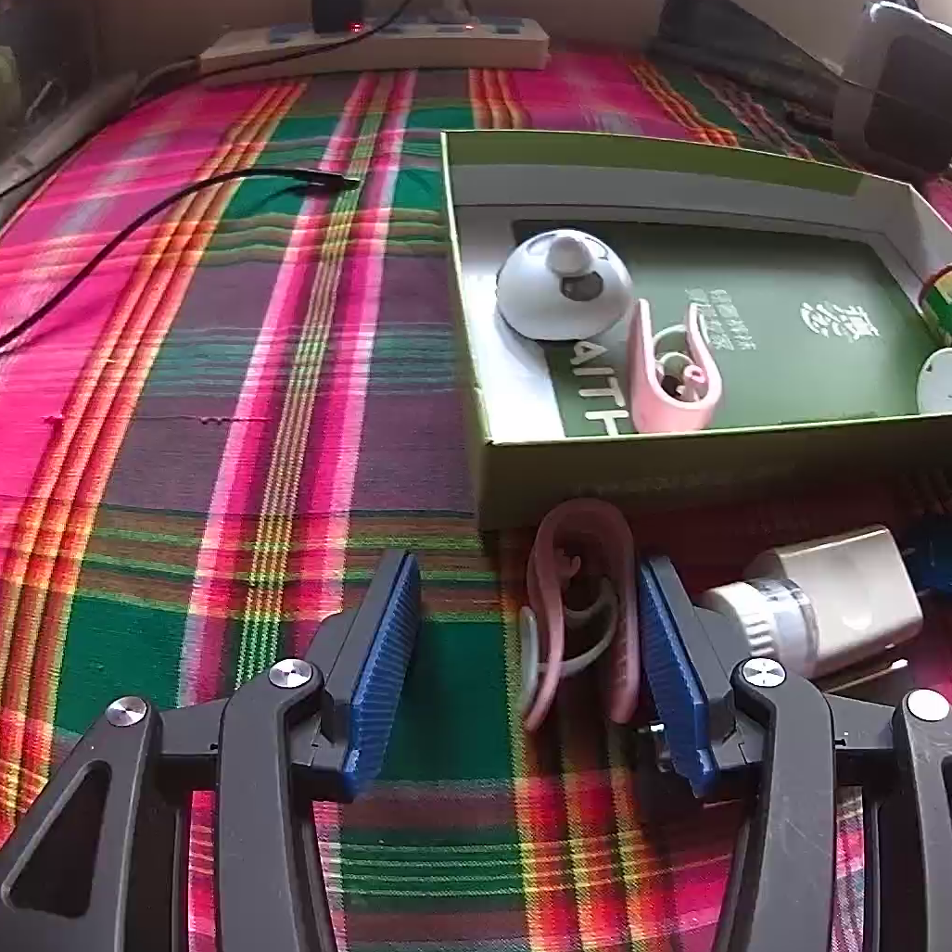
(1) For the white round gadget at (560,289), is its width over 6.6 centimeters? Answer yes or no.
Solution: no
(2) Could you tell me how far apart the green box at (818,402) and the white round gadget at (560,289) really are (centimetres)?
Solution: 9.6 centimeters
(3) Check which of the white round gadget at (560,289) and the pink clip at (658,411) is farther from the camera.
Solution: the white round gadget
